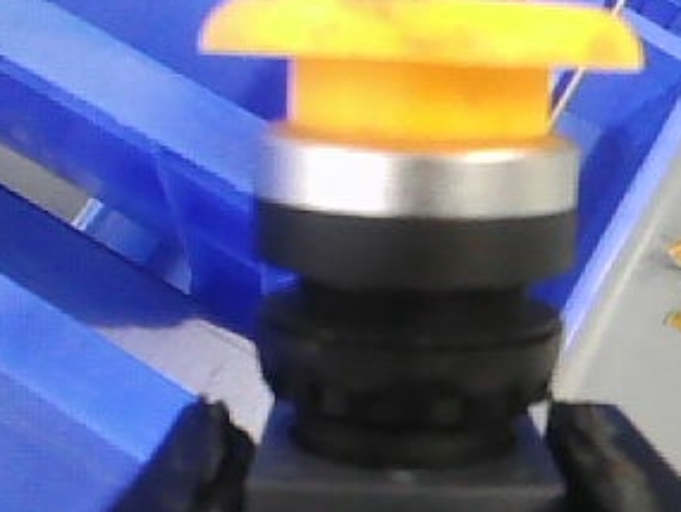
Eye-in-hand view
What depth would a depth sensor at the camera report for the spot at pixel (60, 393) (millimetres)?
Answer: 228 millimetres or so.
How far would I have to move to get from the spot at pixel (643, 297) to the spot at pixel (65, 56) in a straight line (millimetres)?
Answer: Straight line: 900 millimetres.
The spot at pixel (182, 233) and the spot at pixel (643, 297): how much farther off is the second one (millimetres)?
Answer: by 765 millimetres
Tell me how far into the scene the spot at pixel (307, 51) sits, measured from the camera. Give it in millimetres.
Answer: Roughly 105 millimetres from the viewpoint.
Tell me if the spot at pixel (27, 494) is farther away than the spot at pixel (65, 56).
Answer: yes
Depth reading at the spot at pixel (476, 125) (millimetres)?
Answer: Maybe 105 millimetres.
